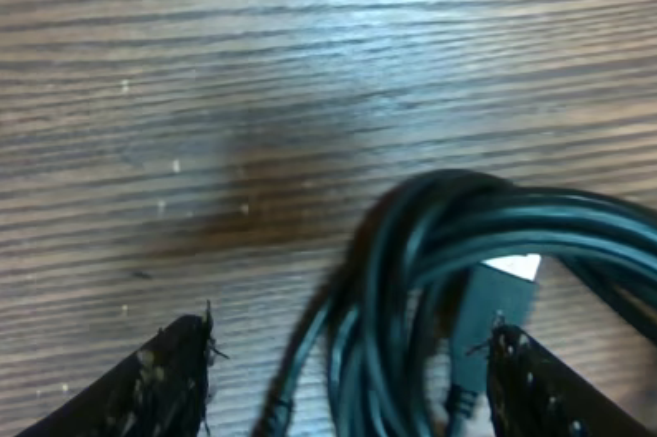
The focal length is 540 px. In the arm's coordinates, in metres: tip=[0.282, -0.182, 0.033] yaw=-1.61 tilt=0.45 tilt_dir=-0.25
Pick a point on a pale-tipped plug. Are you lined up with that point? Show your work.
Pale-tipped plug: at (507, 268)
Where the gripper would land: (334, 290)
Offset right in the image ≈ 0.040 m
Offset up in the image ≈ 0.008 m
Image right, in the arm's axes = (cos(yaw), sin(yaw)) = (cos(-1.61), sin(-1.61)) = (-0.039, -0.999)
Image up, in the arm's axes = (-sin(yaw), cos(yaw)) = (0.999, -0.039)
Move = offset right × image right + offset up × image up = 0.040 × (-0.039, -0.999) + 0.008 × (0.999, -0.039) = (0.006, -0.040) m
Goal = tip + move = (0.282, -0.182) + (0.006, -0.040) = (0.288, -0.222) m
Length of the move = √(0.006² + (-0.040)²) = 0.040 m
Lined up (within 0.02 m)? 0.040 ≥ 0.02, so no
